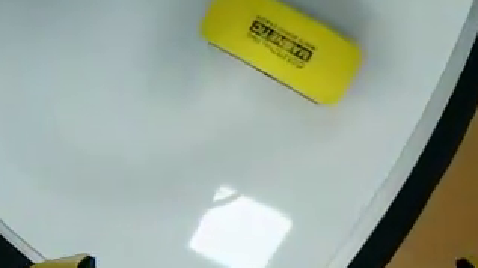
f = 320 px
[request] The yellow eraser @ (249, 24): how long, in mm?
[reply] about 109 mm
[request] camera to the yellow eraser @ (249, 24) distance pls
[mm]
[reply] about 209 mm
